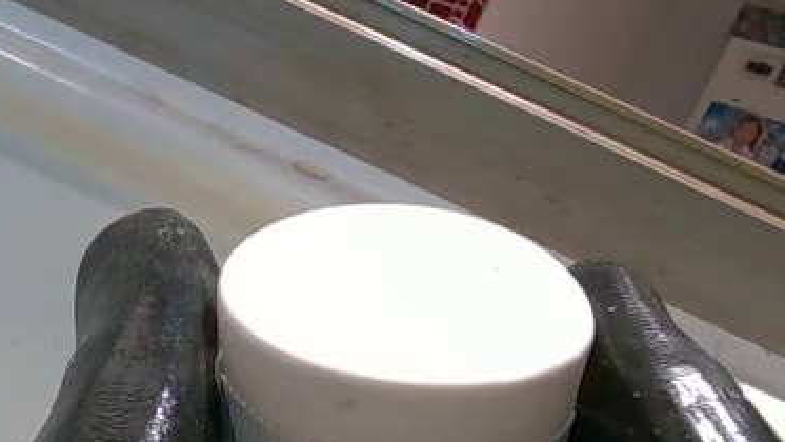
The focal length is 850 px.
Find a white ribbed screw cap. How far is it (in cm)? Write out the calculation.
Location: (405, 346)
Edge pixels: (222, 376), (579, 376)
Apparent span = 579 − 222 = 357 px
True span ≈ 3.1 cm
Distance from the camera = focal length × true span / apparent span = 850 × 3.1 / 357 = 7.4 cm
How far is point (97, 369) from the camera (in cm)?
6.8
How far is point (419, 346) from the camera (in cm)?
7.2
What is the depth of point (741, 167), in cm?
19.5
